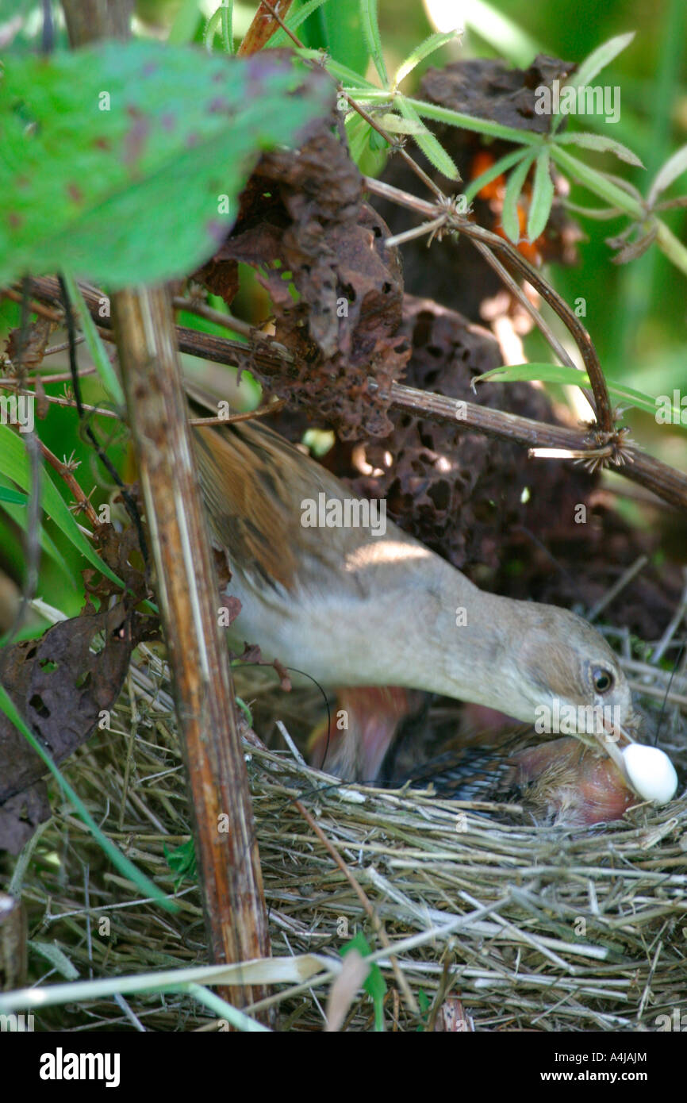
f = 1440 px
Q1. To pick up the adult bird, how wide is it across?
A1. 41 millimeters.

